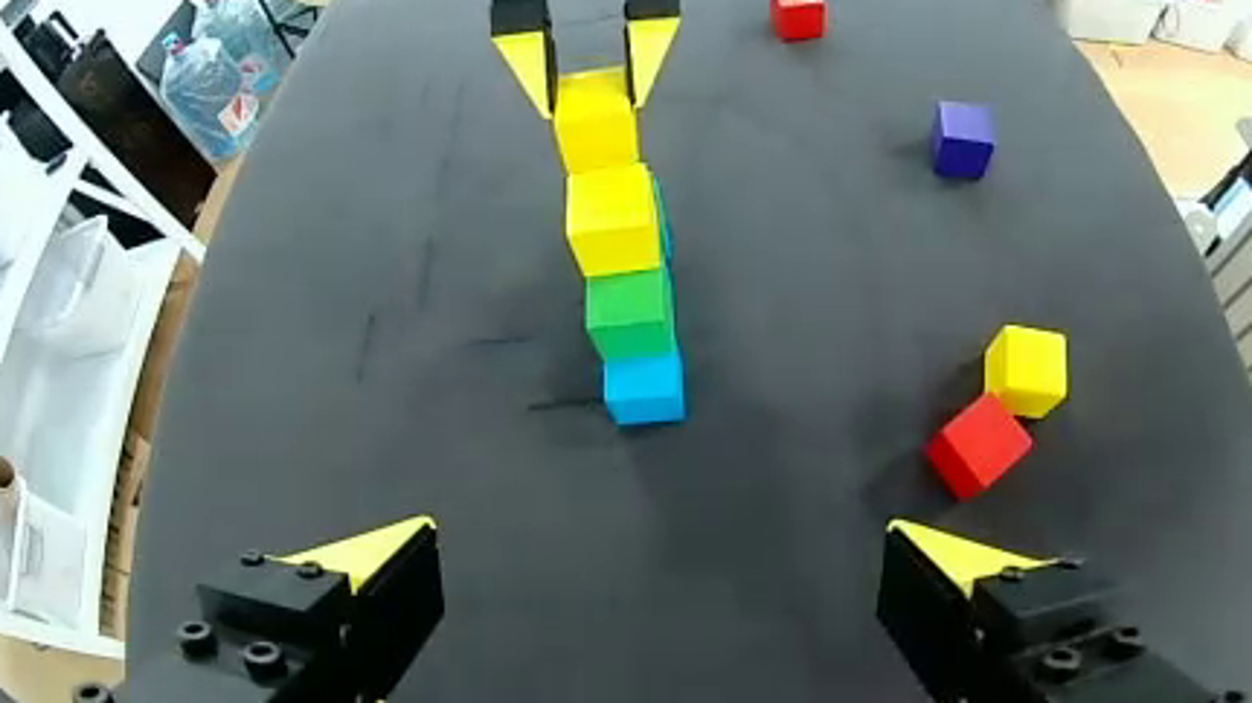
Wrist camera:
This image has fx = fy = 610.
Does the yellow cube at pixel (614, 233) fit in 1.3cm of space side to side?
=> no
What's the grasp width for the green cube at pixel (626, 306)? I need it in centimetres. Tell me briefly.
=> About 3.2cm.
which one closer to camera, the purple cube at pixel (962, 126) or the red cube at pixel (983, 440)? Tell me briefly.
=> The red cube, by the look of it.
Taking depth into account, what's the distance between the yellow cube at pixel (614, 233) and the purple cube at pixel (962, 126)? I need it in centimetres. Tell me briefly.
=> About 20.9cm, straight-line.
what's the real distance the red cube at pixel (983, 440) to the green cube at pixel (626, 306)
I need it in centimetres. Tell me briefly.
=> It's about 15.2cm.
